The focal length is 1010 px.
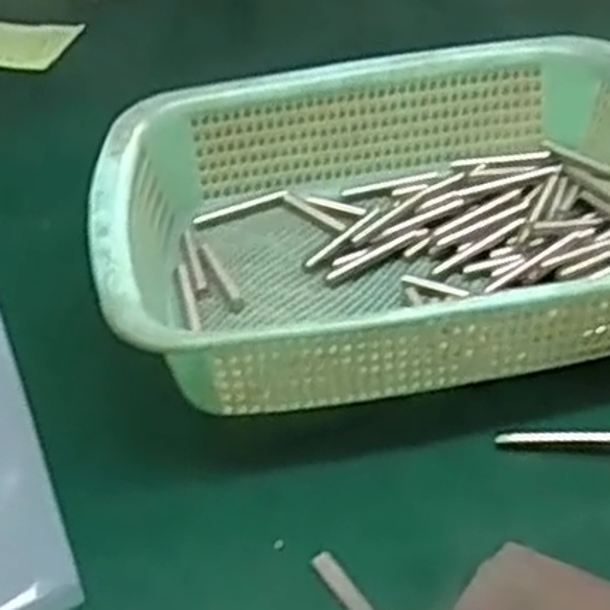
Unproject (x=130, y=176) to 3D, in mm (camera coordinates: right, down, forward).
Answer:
(-92, -68, 533)

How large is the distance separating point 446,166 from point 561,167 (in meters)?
0.067

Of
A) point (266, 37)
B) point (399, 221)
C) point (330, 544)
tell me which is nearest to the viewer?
point (330, 544)

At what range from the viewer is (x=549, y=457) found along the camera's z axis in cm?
44.7

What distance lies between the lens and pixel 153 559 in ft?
1.432

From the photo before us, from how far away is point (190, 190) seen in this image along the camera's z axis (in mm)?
597

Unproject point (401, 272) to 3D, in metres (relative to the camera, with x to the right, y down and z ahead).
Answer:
(0.053, -0.018, 0.552)

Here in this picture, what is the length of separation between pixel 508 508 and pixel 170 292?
0.214 m

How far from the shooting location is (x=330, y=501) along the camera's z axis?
17.76 inches

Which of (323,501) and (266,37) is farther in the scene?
(266,37)

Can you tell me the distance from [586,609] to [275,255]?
278mm

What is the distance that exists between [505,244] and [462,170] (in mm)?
66

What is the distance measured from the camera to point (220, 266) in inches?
21.68

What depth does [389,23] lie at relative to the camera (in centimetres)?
98.6

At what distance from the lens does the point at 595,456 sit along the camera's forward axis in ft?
1.460

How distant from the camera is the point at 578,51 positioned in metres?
0.575

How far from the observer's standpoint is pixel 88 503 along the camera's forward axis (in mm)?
465

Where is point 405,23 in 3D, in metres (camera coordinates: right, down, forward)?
(0.099, -0.278, 0.986)

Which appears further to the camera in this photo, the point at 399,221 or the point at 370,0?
the point at 370,0

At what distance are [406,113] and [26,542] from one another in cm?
31.9

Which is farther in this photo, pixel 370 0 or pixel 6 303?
pixel 370 0

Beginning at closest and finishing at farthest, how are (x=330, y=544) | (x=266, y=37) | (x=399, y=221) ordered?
1. (x=330, y=544)
2. (x=399, y=221)
3. (x=266, y=37)

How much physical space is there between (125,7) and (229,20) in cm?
10.0
